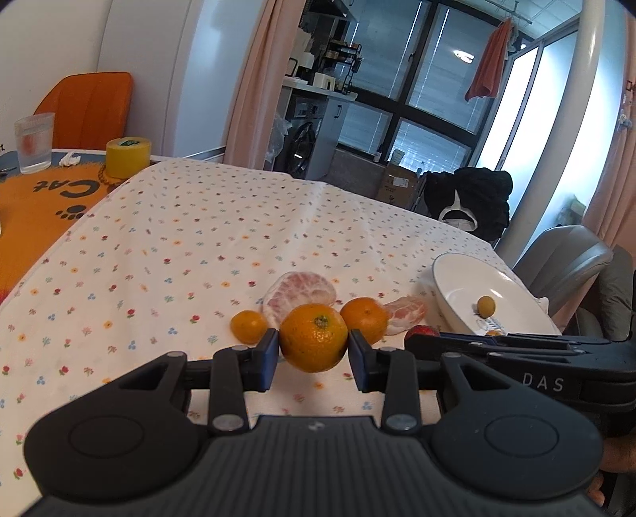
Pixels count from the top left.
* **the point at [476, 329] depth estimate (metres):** 0.3
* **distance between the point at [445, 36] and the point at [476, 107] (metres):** 0.8
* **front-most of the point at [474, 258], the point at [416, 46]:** point at [474, 258]
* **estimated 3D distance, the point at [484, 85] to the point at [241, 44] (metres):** 1.6
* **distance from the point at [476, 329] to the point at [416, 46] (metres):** 2.9
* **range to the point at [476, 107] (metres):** 2.1
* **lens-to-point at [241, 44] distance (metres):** 0.9
